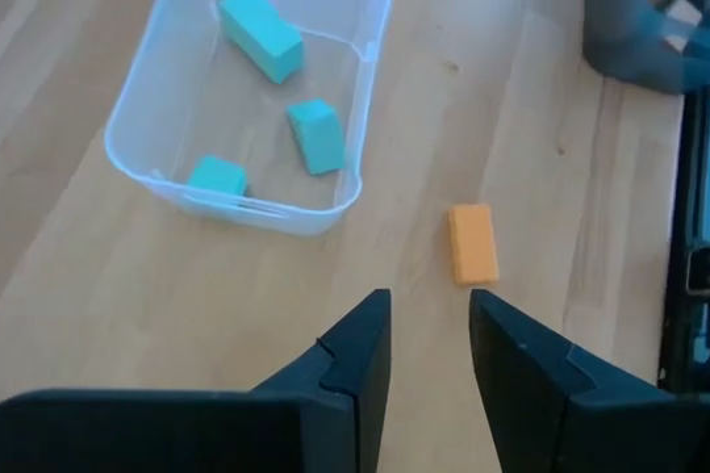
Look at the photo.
- Say whether the arm needs to shift left or right to align with the orange block near (472,243).
(1) left
(2) right
- 2
- Where along the depth axis is the orange block near (472,243), counting from the camera?
(1) 33.0 cm
(2) 46.7 cm
- 1
